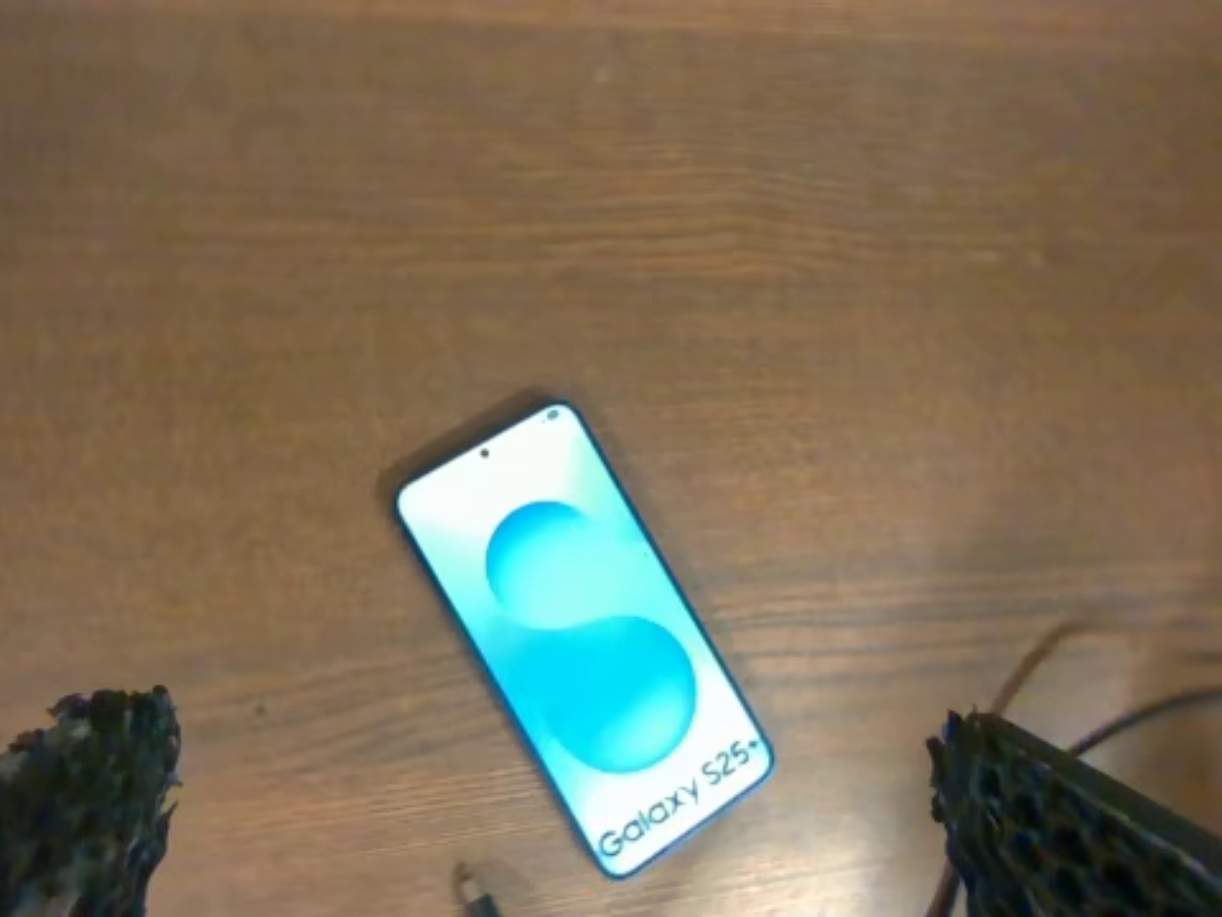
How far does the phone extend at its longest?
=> Around 15.7 centimetres, longest side.
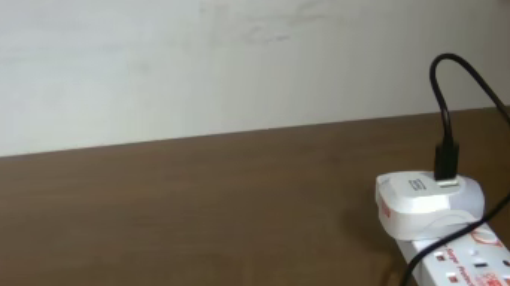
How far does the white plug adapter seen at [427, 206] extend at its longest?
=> Around 7.2 centimetres, longest side.
